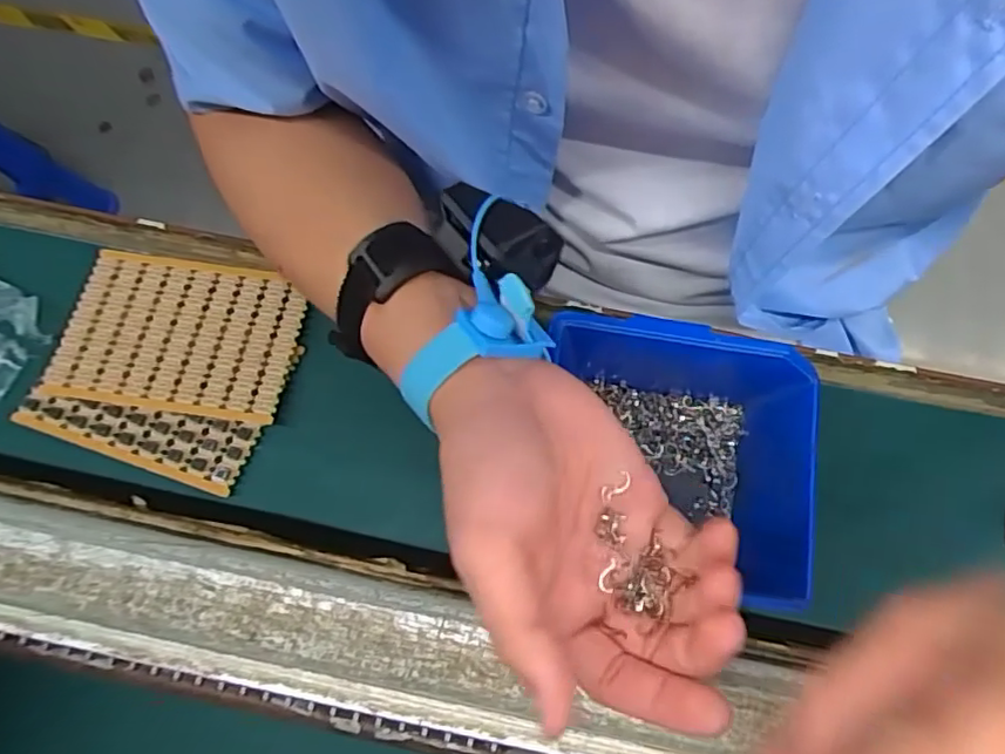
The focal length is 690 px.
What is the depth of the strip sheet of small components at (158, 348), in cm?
38.5
